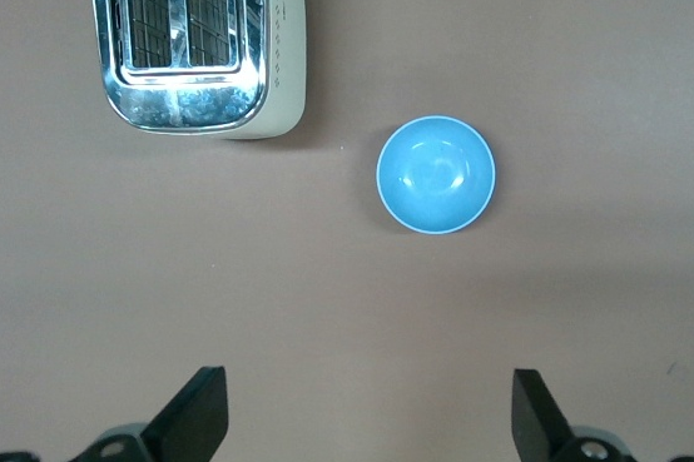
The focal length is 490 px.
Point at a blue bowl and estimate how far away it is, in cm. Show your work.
Position in the image: (436, 174)
Edge pixels: (376, 174), (495, 174)
Apparent size = 495 − 376 = 119 px
True size ≈ 14.0 cm
Depth = focal length × true size ÷ apparent size = 490 × 14.0 ÷ 119 = 57.6 cm
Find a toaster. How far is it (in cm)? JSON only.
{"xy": [197, 16], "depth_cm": 44.2}
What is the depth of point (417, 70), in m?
0.596
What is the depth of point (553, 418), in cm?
11.8
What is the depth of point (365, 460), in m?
0.661
